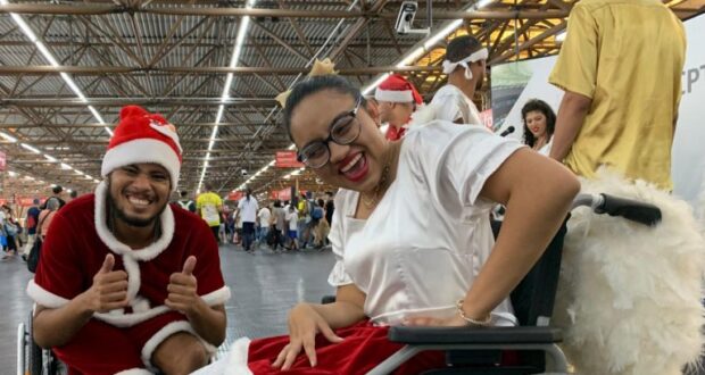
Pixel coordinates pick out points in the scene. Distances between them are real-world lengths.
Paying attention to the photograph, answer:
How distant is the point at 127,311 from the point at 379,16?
876 cm

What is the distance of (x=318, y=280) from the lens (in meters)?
7.73

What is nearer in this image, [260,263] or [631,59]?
[631,59]

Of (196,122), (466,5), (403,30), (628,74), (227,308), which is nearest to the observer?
(628,74)

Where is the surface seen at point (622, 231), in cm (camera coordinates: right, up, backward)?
(59, -10, -138)

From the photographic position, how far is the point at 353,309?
1.50 metres

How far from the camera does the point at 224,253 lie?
1372 centimetres

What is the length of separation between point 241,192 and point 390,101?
35.8m

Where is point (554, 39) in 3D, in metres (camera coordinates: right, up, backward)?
(4.19, 3.08, -13.09)

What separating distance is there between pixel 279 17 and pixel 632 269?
9538 millimetres

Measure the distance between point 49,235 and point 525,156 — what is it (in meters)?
1.34

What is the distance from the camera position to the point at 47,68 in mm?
11758

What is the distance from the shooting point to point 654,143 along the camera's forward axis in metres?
1.79

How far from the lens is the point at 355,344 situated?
125 centimetres

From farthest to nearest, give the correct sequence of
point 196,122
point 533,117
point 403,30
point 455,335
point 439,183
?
point 196,122, point 403,30, point 533,117, point 439,183, point 455,335

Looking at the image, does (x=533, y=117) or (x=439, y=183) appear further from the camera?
(x=533, y=117)

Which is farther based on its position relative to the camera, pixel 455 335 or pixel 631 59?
pixel 631 59

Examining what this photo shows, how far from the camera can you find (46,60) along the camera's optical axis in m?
13.6

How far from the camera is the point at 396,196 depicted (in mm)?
1371

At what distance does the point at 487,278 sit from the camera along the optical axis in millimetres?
1189

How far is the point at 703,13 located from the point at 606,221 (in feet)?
8.67

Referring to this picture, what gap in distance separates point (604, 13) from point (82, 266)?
1.66m

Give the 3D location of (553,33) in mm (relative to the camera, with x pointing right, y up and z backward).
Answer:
(3532, 2711, -11094)
